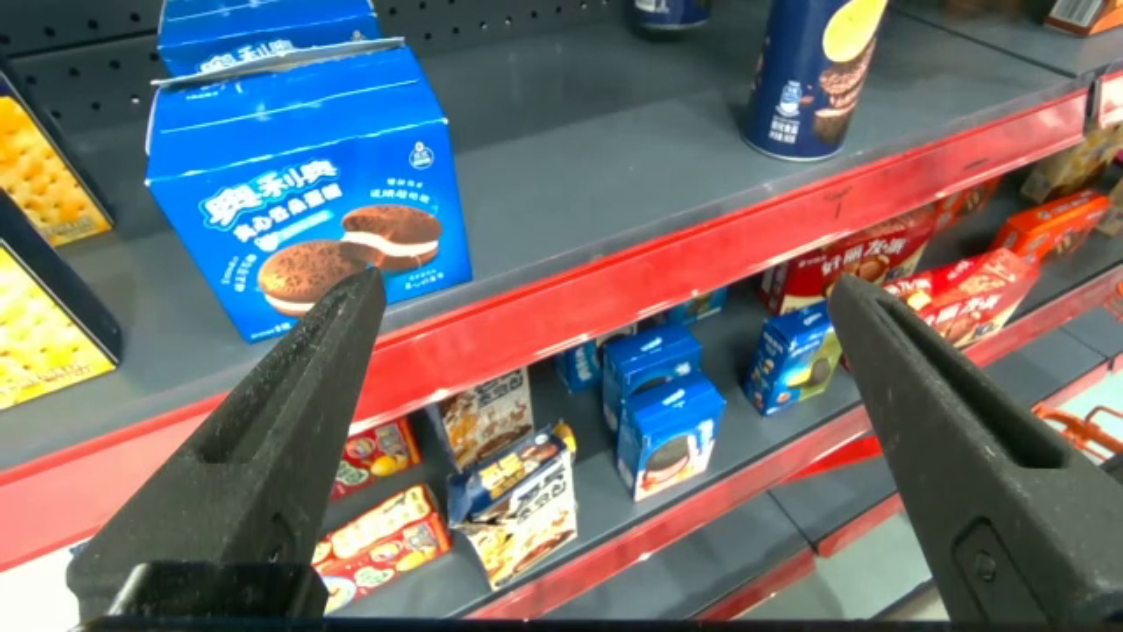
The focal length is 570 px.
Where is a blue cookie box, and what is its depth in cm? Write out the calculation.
Location: (657, 353)
Endpoints: (602, 393), (689, 332)
Span in pixels = sqrt((689 - 602)**2 + (393 - 332)**2) = 106 px
Real span ~ 11.8 cm
Depth = focal length * real span / span in pixels = 570 * 11.8 / 106 = 63.5 cm
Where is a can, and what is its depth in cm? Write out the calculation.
Location: (820, 41)
Endpoints: (758, 60), (860, 86)
Span in pixels = sqrt((860 - 758)**2 + (86 - 60)**2) = 105 px
Real span ~ 6.0 cm
Depth = focal length * real span / span in pixels = 570 * 6.0 / 105 = 32.6 cm
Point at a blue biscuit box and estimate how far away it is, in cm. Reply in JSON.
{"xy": [797, 348], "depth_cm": 63.6}
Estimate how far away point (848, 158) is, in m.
0.359
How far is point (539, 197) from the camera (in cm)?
33.5
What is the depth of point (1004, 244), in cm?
83.0
